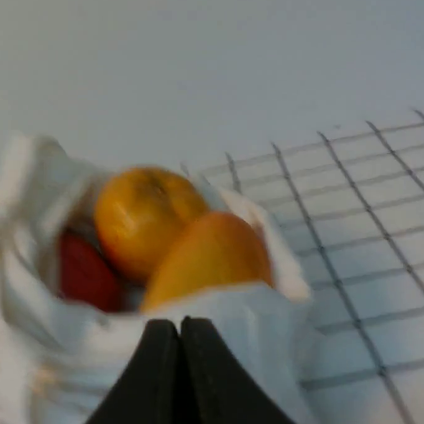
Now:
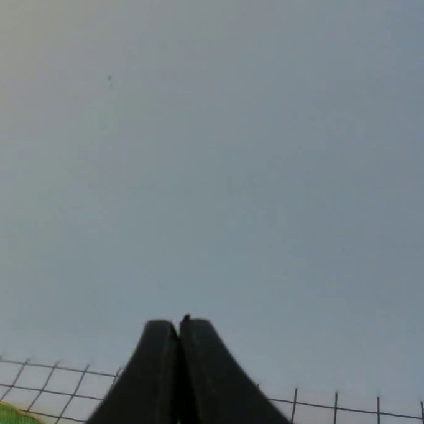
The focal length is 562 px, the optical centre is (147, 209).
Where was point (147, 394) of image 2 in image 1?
on the gripper
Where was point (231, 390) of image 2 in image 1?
on the gripper
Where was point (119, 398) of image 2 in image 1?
on the gripper
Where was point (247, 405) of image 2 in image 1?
on the gripper
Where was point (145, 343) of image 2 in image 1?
on the gripper
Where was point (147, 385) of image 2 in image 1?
on the gripper
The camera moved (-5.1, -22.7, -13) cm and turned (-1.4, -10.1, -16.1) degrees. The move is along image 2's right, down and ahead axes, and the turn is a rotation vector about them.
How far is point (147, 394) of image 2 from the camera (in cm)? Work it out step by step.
Match in image 1: it moves with the camera, so can't triangulate
Depth by eye ~ 8.7 cm
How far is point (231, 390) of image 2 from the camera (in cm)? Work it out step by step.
Match in image 1: it moves with the camera, so can't triangulate
Depth by eye ~ 8.4 cm
